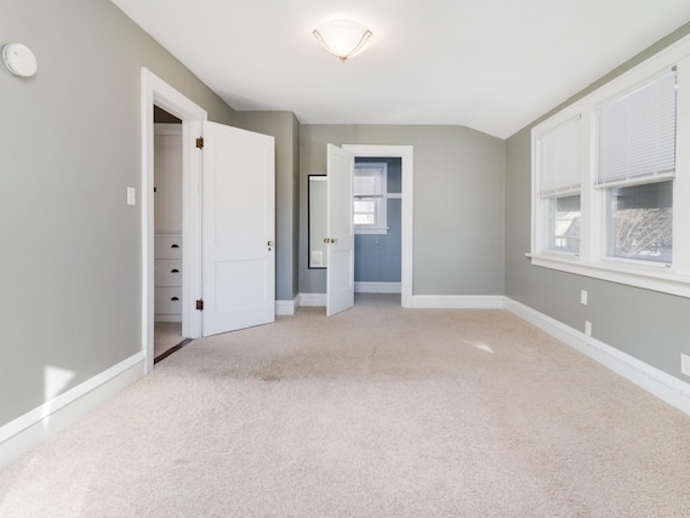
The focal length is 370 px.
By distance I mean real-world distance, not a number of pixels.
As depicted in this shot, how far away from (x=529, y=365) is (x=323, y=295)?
9.34ft

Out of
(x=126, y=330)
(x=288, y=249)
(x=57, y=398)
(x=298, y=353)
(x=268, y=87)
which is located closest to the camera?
(x=57, y=398)

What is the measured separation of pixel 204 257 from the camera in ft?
11.5

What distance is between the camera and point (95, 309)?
2.15m

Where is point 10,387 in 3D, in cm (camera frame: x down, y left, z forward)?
(56, 146, 164)

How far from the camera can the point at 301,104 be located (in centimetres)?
416

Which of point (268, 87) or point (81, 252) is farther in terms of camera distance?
point (268, 87)

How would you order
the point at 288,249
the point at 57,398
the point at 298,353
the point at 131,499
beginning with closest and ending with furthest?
the point at 131,499, the point at 57,398, the point at 298,353, the point at 288,249

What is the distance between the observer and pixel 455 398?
2.19 m

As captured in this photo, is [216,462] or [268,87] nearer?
[216,462]

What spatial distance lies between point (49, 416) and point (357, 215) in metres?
5.11

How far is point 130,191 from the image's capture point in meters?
2.45

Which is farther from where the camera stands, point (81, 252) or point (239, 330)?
point (239, 330)

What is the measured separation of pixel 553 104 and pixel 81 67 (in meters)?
3.79

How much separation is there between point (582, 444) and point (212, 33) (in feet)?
10.9

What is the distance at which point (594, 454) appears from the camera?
1.61 metres

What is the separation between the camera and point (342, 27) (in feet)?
8.09

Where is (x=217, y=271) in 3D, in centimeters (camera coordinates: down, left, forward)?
(12, 123, 360)

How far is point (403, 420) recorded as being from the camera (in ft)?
6.35

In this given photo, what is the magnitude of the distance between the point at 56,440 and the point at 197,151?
2506mm

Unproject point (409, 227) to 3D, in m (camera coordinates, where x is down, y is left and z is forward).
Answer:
(-0.42, -0.85, 4.86)

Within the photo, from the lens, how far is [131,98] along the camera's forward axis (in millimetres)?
2458

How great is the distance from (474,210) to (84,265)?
13.9 ft
